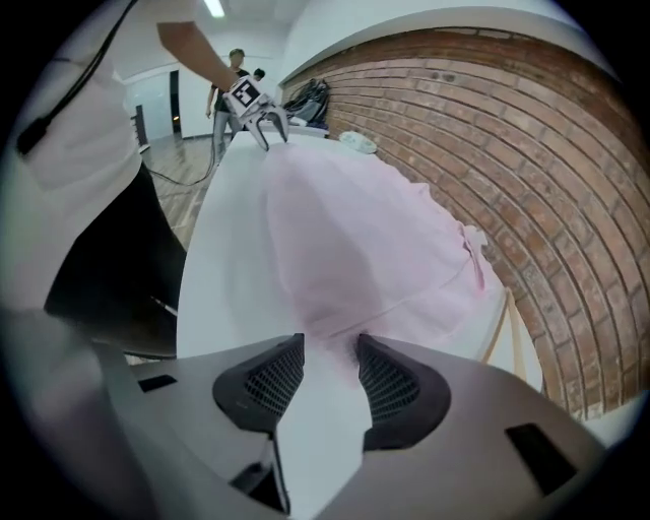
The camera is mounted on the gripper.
Compute the norm of the vector from pixel <212, 310> to pixel <283, 325>. In centimeters, please. -> Best guess: 6.5 centimeters.
How far back from pixel <268, 262> is pixel <440, 157> along the optical axis in centimeters? -> Pixel <440, 157> sits 23.1 centimeters further back.
If you measured straight from pixel <231, 289> to pixel <254, 339> with a ruler, what would you get in centimeters? -> Looks like 5.2 centimeters.
How far into the scene is pixel <231, 289>, counting from the camera in centimeters? -> Somewhere near 13.0 centimeters.
Going by depth from the camera, is pixel <372, 388> the nearer one relative to pixel <283, 325>? -> Yes
I'd like the distance from the camera to pixel <254, 339>. In centimeters, please. -> It's 11.0 centimeters away.
